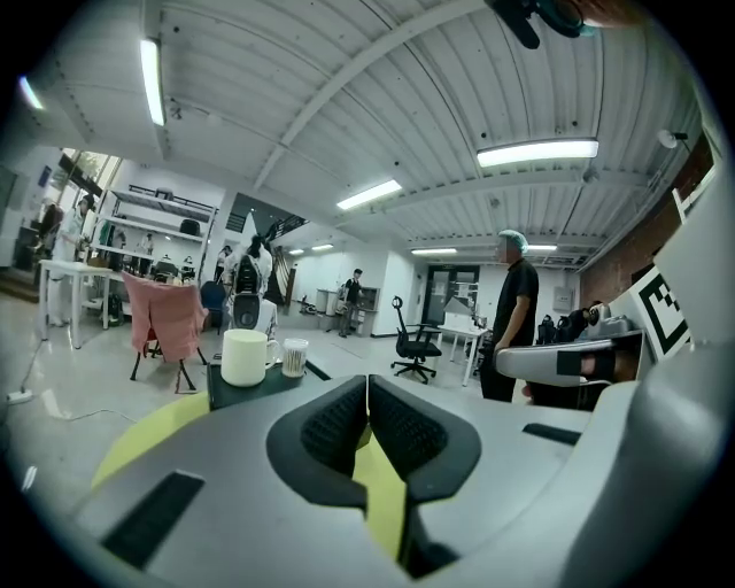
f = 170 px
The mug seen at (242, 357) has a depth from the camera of 0.3m.
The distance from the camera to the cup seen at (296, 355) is 0.4m.
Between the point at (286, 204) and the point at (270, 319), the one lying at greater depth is the point at (286, 204).
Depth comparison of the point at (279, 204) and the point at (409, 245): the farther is the point at (409, 245).
